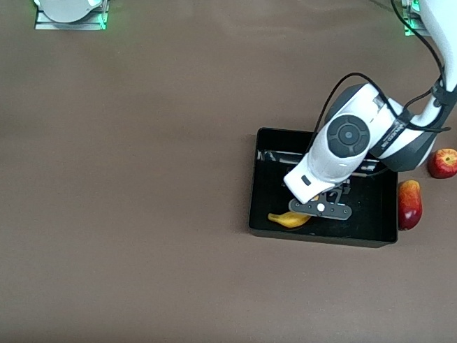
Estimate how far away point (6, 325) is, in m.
1.006
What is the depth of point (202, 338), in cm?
99.9
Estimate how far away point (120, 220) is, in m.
1.085
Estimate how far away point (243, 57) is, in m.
1.225
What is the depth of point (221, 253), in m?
1.060
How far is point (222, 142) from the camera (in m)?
1.148
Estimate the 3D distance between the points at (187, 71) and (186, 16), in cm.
17.4
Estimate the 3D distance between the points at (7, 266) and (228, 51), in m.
0.762
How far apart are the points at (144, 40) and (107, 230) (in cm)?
53.3
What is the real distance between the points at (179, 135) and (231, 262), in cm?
35.1
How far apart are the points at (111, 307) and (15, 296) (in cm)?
21.9
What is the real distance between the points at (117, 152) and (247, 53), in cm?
43.0
